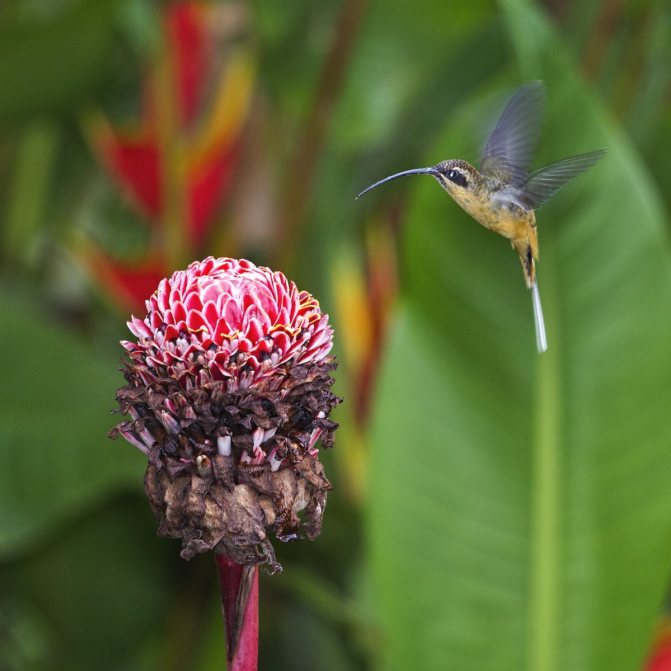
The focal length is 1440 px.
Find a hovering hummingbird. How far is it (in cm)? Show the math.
Pixel: (511, 182)
Edges: (517, 89), (539, 351)
Span in pixels = √((539 - 517)² + (351 - 89)²) = 263 px
Physical span ≈ 11.8 cm
Distance from the camera = focal length · physical span / span in pixels = 1440 · 11.8 / 263 = 64.6 cm
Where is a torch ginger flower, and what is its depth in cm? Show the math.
Pixel: (231, 407)
Edges: (220, 259), (241, 563)
Span in pixels = √((241 - 220)² + (563 - 259)²) = 305 px
Physical span ≈ 10.4 cm
Distance from the camera = focal length · physical span / span in pixels = 1440 · 10.4 / 305 = 49.1 cm
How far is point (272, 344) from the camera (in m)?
0.49
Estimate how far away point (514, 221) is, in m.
0.63
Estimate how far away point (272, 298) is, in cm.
50.1
